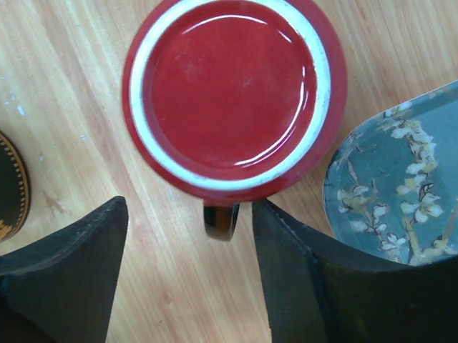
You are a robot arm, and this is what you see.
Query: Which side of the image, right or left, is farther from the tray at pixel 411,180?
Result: left
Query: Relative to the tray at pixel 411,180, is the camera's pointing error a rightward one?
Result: no
